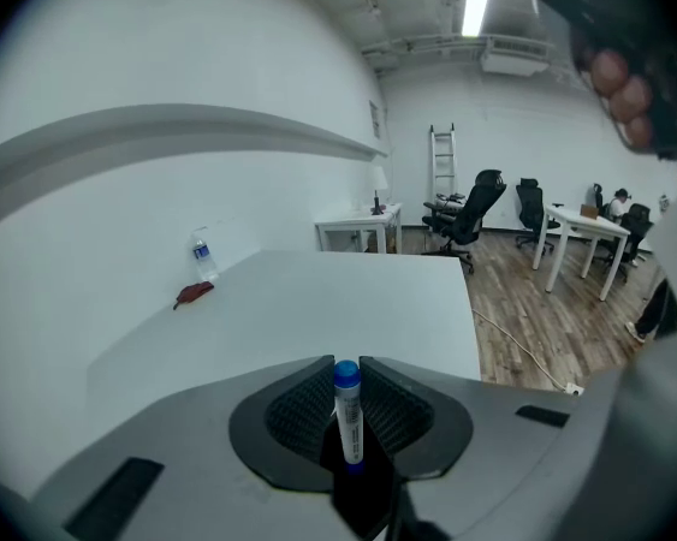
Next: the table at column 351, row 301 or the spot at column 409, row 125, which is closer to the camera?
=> table at column 351, row 301
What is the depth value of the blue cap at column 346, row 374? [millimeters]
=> 94
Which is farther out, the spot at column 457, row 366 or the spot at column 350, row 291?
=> spot at column 350, row 291
